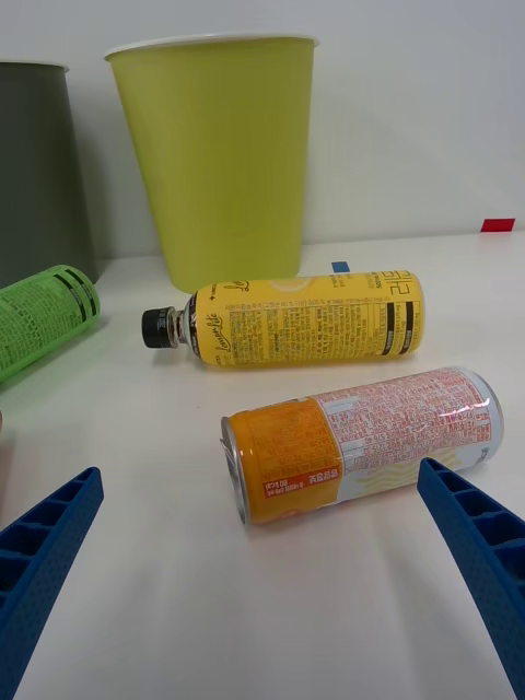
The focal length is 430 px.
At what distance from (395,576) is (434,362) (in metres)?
0.18

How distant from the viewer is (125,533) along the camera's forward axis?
213mm

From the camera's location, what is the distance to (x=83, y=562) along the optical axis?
0.20 meters

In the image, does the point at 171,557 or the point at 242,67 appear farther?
the point at 242,67

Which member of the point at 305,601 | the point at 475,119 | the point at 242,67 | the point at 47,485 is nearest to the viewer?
the point at 305,601

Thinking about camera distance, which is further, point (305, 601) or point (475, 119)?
point (475, 119)

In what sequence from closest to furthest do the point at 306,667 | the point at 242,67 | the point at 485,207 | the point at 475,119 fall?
1. the point at 306,667
2. the point at 242,67
3. the point at 475,119
4. the point at 485,207

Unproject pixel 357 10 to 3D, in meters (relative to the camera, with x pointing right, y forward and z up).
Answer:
(0.107, 0.472, 0.379)

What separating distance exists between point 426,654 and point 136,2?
2.005ft

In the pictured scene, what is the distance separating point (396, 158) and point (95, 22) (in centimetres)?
38.6

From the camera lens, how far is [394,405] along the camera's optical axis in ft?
0.67

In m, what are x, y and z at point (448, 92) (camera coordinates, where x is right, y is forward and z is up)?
(0.229, 0.518, 0.316)

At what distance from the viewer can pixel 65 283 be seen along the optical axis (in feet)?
1.22

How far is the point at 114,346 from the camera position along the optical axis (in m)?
0.38

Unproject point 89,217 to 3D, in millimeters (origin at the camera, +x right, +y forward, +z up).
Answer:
(-235, 583, 183)

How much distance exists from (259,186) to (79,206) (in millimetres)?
225

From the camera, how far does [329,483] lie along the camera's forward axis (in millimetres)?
190

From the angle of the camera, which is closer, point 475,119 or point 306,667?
point 306,667

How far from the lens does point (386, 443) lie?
0.634ft

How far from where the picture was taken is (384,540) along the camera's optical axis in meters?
0.20

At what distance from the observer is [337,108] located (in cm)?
52.3

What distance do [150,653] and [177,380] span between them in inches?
7.53

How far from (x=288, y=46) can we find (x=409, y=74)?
0.23m
